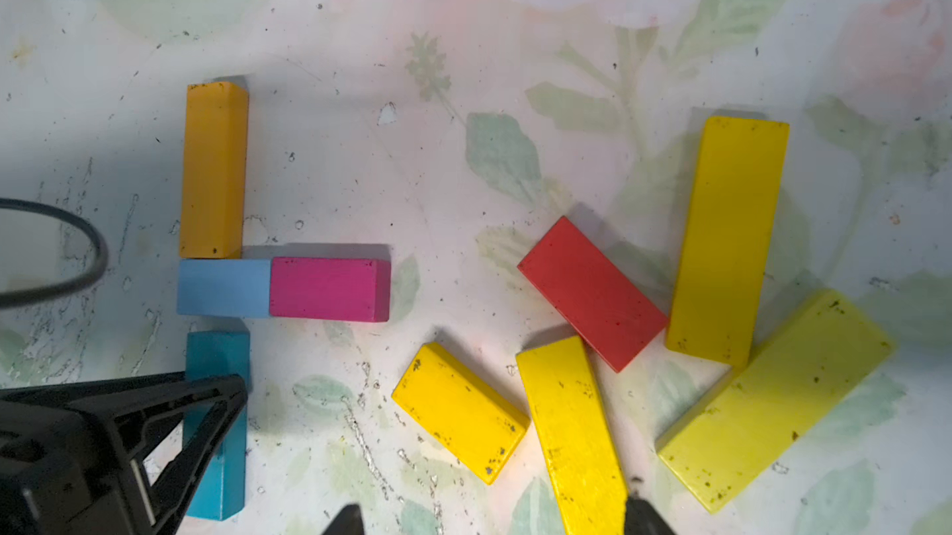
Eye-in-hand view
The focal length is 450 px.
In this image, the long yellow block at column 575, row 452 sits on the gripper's right.
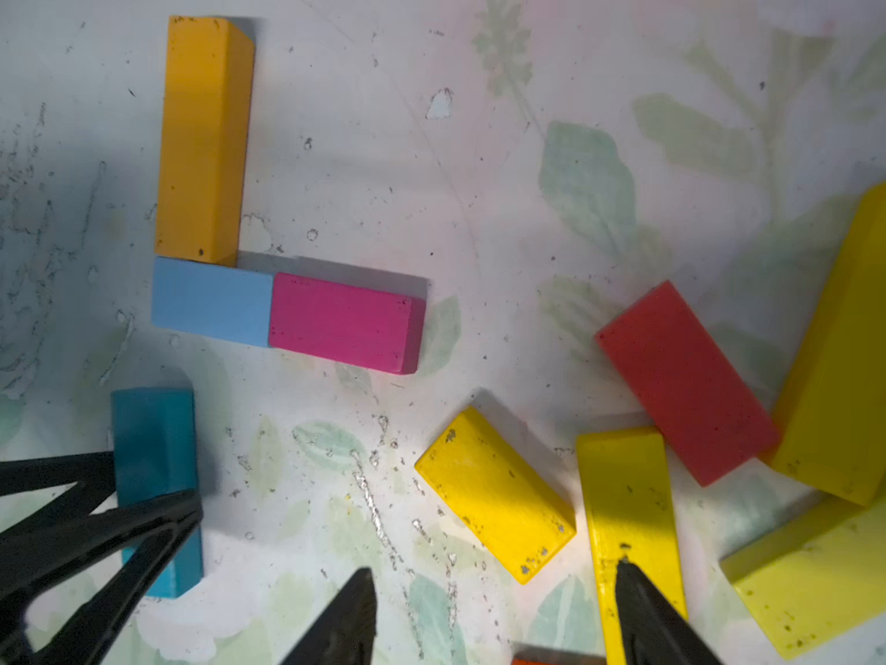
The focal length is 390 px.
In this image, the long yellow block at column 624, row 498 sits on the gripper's right.
